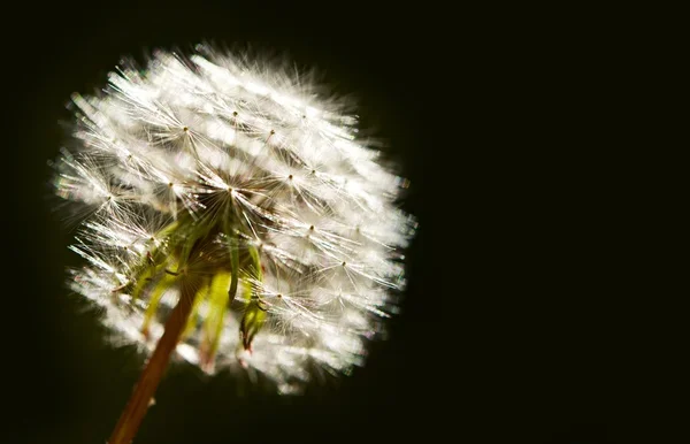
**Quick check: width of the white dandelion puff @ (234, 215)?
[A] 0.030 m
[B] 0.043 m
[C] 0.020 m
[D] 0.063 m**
[B]

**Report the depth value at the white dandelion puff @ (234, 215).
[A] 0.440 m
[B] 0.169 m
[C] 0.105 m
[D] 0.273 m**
[C]

